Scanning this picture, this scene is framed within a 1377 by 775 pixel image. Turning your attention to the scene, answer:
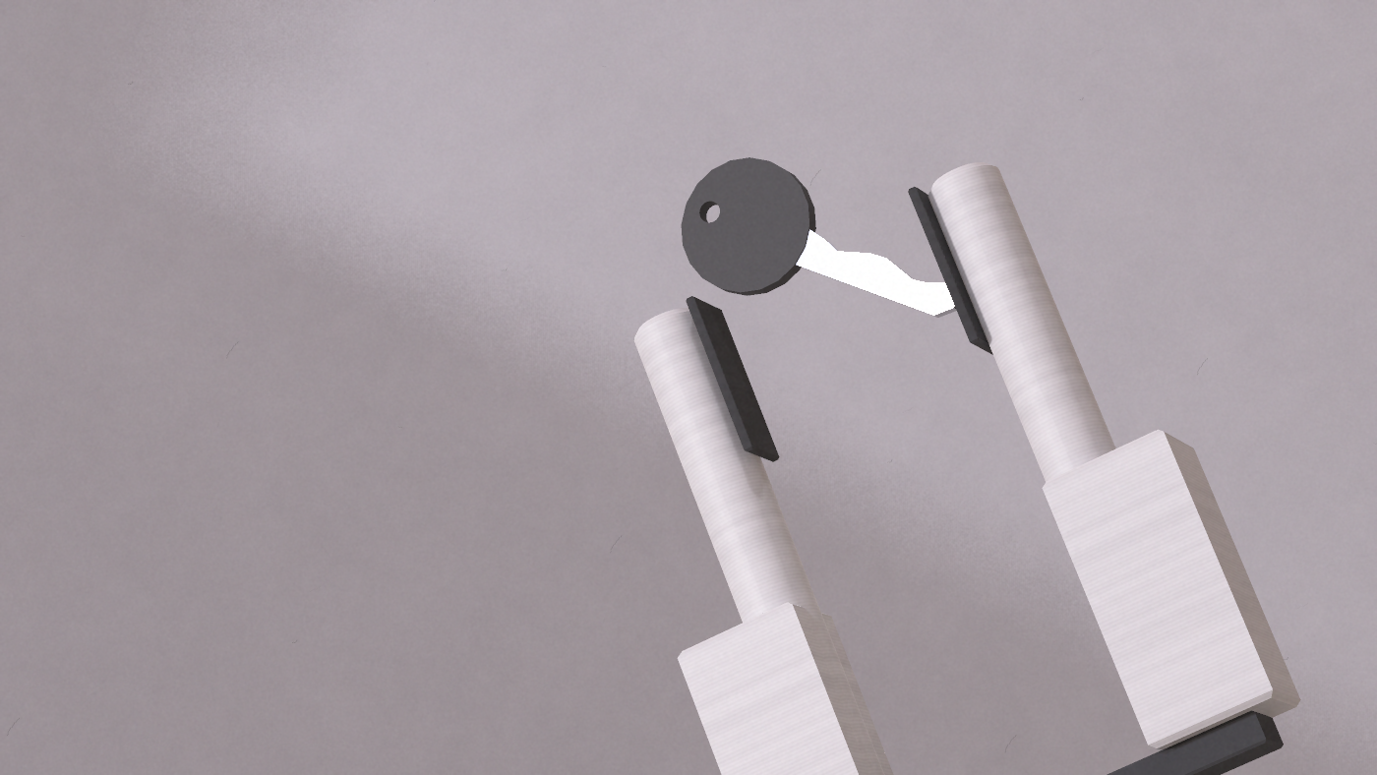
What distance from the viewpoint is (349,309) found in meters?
1.800

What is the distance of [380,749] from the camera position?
5.718ft

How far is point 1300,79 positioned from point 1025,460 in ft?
0.711

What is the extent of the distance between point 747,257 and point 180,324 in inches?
42.20

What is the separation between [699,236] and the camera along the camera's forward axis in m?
0.756

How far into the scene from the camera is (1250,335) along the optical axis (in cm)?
179.8

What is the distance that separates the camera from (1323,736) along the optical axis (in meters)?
1.745

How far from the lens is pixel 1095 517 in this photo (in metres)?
0.711

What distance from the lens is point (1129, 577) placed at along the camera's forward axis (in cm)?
70.7

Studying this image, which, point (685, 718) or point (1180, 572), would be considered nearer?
point (1180, 572)

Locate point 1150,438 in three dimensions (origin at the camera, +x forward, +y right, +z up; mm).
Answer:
(710, 79, -9)

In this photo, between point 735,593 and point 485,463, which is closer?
point 735,593

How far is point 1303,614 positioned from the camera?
5.777ft

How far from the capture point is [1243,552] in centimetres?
176.9

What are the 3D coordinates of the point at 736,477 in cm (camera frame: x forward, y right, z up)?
(74.1, 0.9, -1.6)

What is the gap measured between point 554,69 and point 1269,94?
0.317 metres

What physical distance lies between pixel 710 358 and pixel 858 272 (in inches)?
1.21

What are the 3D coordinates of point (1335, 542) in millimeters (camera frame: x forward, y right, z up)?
(1770, 277, -66)

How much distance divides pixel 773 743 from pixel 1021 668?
1.037 meters
